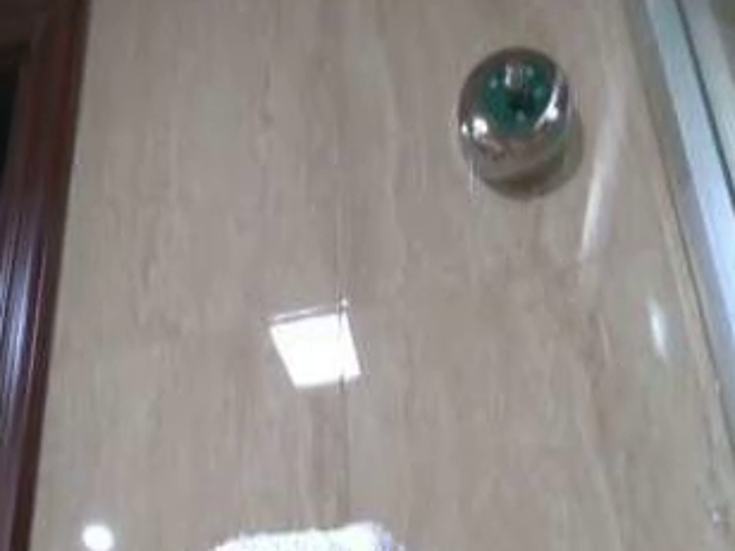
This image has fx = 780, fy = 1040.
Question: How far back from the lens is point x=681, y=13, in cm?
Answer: 64.6 cm

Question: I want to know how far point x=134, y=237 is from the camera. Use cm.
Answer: 67.4 cm

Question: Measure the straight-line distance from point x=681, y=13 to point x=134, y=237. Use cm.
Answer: 47.4 cm

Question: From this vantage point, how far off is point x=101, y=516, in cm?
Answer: 56.6 cm

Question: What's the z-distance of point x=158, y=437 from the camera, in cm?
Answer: 58.8 cm

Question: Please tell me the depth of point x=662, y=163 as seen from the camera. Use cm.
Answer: 62.2 cm

